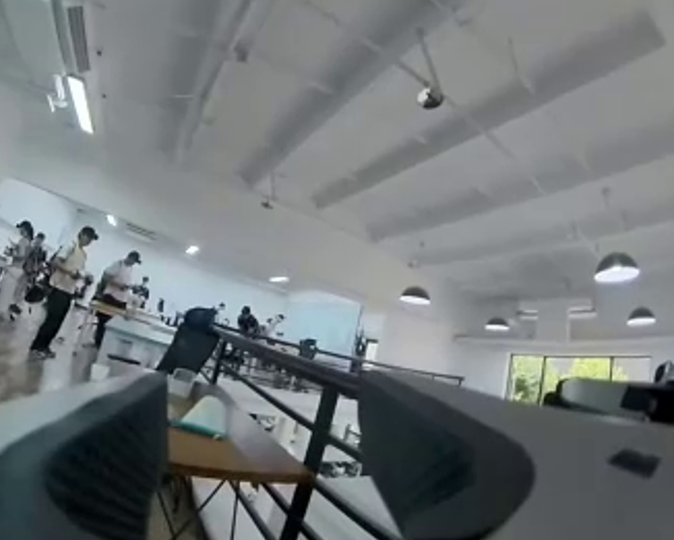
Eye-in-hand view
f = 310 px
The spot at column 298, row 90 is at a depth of 3.04 m.
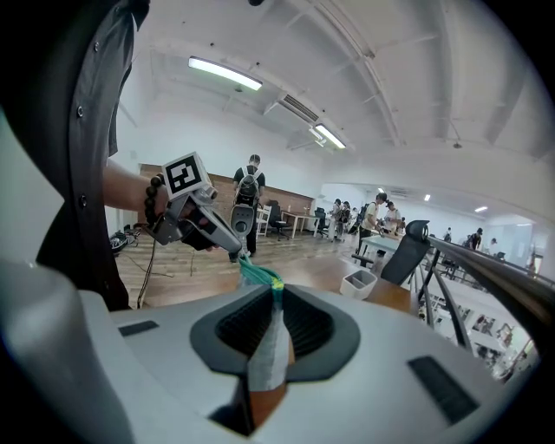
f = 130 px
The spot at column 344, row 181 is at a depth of 4.05 m.
